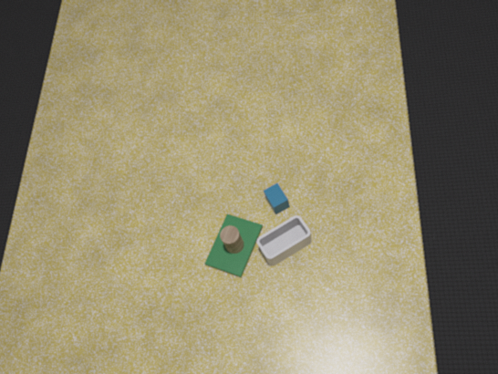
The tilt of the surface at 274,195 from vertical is 90 degrees.
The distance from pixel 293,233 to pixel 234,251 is 10.6 centimeters.
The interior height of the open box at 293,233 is 3.2 centimeters.
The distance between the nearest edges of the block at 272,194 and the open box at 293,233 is 3.5 centimeters.
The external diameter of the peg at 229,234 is 3.2 centimeters.
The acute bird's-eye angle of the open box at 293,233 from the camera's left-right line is 30 degrees.
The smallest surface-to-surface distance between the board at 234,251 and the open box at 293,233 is 1.0 centimeters.
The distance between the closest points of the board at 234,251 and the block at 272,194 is 3.1 centimeters.
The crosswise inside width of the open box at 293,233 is 3.6 centimeters.
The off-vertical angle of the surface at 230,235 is 90 degrees.
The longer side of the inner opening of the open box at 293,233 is 7.7 centimeters.
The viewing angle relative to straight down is 30 degrees.
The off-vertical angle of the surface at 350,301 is 90 degrees.
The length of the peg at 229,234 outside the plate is 4.8 centimeters.
